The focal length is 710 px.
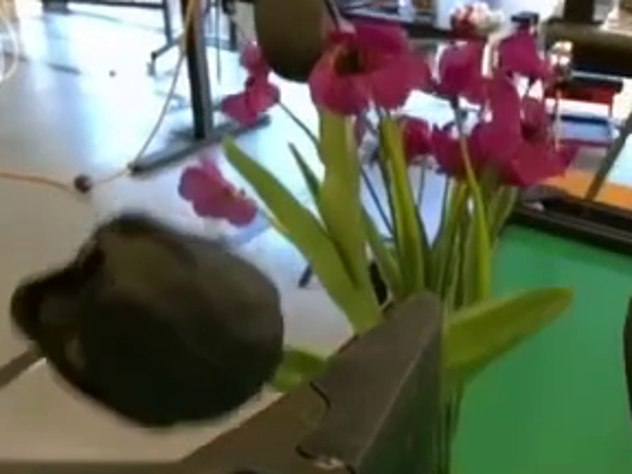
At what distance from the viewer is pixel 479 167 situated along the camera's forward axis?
11.30 inches

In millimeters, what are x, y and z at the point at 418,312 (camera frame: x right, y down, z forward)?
(14, 10, 94)

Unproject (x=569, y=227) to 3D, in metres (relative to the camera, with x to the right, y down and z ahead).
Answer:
(0.265, -0.009, 0.715)

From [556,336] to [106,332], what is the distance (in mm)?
510

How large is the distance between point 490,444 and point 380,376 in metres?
0.436

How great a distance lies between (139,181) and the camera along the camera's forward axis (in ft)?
9.980

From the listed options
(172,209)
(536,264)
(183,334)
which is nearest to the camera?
(183,334)

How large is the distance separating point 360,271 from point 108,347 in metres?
0.183

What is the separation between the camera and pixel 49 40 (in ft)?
15.102

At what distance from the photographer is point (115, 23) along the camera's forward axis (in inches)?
180.97

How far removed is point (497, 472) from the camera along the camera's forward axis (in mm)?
455

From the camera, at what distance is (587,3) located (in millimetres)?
990

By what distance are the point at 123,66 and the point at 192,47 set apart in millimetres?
1303

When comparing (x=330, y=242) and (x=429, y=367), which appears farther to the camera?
(x=330, y=242)

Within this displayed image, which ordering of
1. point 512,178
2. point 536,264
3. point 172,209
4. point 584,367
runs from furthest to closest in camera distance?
point 172,209 → point 536,264 → point 584,367 → point 512,178

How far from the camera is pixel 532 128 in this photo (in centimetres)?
27.6

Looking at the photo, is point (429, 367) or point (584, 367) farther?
point (584, 367)

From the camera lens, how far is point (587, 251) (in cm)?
69.2

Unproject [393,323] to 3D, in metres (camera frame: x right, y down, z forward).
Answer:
(0.010, 0.011, 0.089)

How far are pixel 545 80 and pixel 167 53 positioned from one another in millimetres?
4238

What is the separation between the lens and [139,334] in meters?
0.124

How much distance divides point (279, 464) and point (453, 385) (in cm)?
14.2

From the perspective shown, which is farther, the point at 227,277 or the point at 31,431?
the point at 31,431
